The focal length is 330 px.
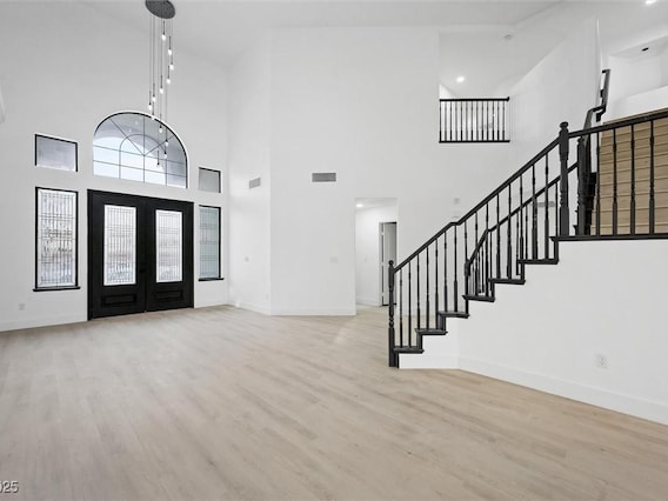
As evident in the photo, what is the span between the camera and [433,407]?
2798 mm

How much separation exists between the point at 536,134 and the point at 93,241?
9.05 metres

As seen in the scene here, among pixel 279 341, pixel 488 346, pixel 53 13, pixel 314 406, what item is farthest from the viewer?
pixel 53 13

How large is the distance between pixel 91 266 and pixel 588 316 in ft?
25.9

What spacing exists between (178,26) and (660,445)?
31.8 feet

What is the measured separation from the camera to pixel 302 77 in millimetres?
7230

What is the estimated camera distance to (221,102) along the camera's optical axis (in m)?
8.64

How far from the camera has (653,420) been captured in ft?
8.51

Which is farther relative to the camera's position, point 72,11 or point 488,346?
point 72,11

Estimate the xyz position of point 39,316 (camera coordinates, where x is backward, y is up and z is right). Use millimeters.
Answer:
(-5893, -1201, -5332)

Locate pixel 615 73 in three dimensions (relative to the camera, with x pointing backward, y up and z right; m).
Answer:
(-7.57, 3.98, 6.32)

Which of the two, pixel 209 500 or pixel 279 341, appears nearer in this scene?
pixel 209 500

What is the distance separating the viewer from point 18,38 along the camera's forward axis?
5.77 m

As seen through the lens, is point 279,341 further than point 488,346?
Yes

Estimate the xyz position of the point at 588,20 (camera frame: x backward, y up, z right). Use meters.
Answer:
(-5.16, 3.53, 3.90)

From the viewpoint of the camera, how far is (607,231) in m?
3.59

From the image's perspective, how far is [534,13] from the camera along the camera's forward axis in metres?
7.23

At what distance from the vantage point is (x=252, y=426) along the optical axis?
2.48m

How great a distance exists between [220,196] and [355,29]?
5.01 m

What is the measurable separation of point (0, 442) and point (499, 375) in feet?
13.6

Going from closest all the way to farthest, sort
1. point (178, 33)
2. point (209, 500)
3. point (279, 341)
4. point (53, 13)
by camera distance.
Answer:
point (209, 500) < point (279, 341) < point (53, 13) < point (178, 33)

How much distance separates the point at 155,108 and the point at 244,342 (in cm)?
595

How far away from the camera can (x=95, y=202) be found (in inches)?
259
